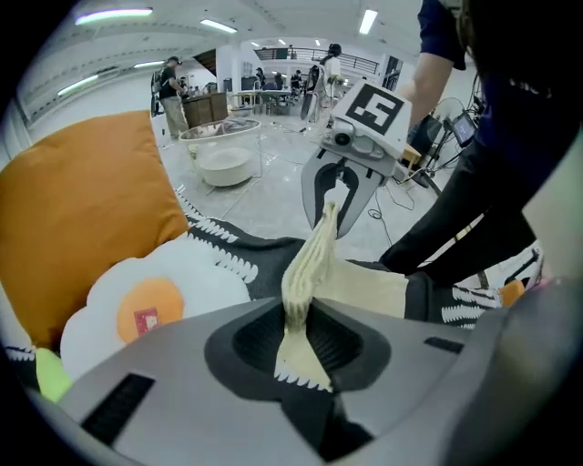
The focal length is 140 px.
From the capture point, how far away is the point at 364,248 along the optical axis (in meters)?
0.880

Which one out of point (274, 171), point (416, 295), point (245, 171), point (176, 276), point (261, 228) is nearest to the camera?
point (176, 276)

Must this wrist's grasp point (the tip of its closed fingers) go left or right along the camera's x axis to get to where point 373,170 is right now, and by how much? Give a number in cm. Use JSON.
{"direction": "right", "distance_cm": 8.1}

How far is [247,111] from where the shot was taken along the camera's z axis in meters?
2.470

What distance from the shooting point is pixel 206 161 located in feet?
3.016

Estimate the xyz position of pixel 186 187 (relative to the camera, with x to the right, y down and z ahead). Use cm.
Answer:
(-104.1, -42.4, 105.5)

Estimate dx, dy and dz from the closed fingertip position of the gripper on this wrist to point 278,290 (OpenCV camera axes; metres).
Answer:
(-0.046, 0.064, 0.155)

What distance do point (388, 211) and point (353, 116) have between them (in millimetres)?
1287

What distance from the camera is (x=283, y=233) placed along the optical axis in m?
0.821

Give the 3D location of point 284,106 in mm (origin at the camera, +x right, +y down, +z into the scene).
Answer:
(-323, -3273, 2791)

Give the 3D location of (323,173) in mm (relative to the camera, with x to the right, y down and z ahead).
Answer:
(34, -75, 165)

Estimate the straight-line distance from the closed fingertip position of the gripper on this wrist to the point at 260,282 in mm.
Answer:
189

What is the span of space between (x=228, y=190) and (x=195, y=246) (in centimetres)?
90.7

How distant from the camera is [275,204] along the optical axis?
3.150ft

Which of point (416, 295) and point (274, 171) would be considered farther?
point (274, 171)

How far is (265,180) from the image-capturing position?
1.133 metres

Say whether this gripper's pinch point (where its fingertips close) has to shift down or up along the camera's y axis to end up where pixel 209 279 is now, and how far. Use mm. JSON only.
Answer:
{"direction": "down", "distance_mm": 31}

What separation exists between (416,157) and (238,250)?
77.30 inches

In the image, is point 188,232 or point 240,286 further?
point 188,232

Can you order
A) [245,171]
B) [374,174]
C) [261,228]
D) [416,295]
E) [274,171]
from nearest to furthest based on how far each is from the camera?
[374,174]
[416,295]
[261,228]
[245,171]
[274,171]

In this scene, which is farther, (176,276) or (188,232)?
(188,232)

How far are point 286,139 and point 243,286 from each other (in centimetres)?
222.5

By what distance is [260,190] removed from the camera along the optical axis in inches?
40.96

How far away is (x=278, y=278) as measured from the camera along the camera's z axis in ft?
0.935

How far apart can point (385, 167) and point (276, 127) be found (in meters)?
2.966

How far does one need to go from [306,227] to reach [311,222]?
0.710 m

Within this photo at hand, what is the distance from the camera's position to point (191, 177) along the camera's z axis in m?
1.140
